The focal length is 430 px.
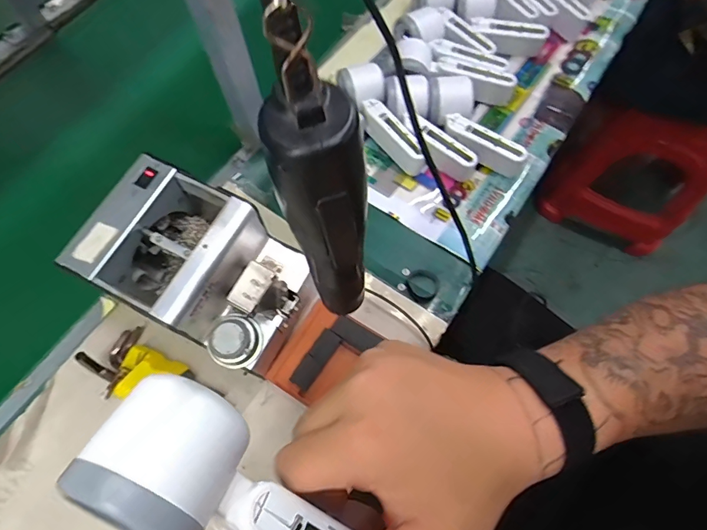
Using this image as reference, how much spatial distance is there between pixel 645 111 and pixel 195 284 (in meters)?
1.16

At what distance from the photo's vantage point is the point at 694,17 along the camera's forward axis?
2.749ft

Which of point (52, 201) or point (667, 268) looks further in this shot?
point (667, 268)

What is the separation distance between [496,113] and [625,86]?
24.64 inches

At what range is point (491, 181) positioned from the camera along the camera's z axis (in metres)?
0.55

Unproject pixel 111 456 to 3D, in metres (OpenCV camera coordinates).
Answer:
(-0.087, 0.069, 0.154)

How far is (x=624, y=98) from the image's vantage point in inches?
40.85

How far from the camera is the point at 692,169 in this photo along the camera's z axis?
117.1 centimetres

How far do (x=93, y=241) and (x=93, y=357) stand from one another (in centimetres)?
18.0

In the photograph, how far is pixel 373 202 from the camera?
54.4 cm

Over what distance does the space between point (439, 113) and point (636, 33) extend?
23.70 inches

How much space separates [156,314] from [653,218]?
141.9 cm

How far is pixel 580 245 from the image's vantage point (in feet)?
4.76

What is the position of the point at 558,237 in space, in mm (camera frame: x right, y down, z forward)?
(697, -95, 1450)

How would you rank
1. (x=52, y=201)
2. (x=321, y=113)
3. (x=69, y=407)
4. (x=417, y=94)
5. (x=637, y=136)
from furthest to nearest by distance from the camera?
(x=637, y=136) > (x=52, y=201) > (x=417, y=94) > (x=69, y=407) > (x=321, y=113)

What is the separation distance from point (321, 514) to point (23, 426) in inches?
15.68

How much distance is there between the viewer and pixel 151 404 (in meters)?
0.17

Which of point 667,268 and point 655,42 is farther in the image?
point 667,268

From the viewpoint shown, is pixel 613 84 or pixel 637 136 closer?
pixel 613 84

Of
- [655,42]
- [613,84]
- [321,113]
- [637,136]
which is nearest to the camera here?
[321,113]

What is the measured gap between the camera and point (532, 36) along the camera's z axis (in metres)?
0.61

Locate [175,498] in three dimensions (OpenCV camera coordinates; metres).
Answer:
(-0.065, 0.085, 0.155)

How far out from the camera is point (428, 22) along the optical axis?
59.2cm
